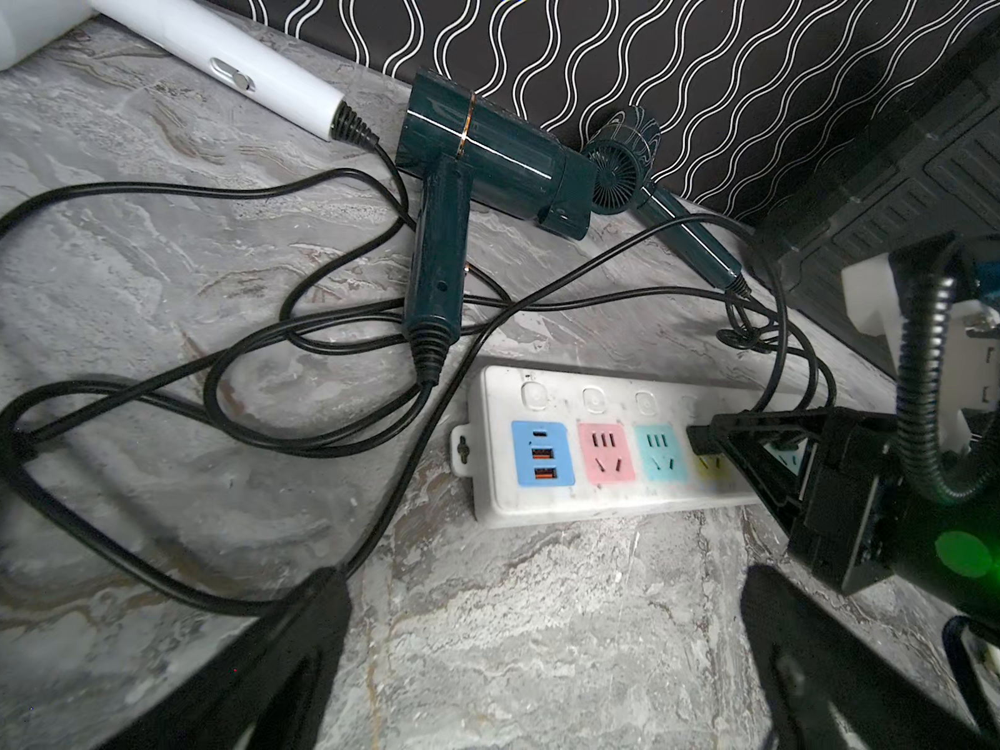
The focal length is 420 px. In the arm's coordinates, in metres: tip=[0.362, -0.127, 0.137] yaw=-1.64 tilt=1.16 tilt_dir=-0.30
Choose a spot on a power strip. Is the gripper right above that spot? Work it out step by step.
Power strip: pixel (571, 446)
Spot straight below the gripper: (416, 637)
Gap right in the image: about 0.063 m
Gap up in the image: about 0.086 m
Image right, in the arm's axes = (cos(yaw), sin(yaw)) = (cos(-1.64), sin(-1.64)) = (-0.069, -0.998)
Image up, in the arm's axes = (-sin(yaw), cos(yaw)) = (0.998, -0.069)
Move = gap right * image right + gap up * image up = 0.063 * (-0.069, -0.998) + 0.086 * (0.998, -0.069) = (0.081, -0.069) m
New position = tip + move = (0.362, -0.127) + (0.081, -0.069) = (0.443, -0.196) m
Length of the move = sqrt(0.081^2 + (-0.069)^2) = 0.106 m
Lined up (within 0.02 m)? 0.106 >= 0.02, so no
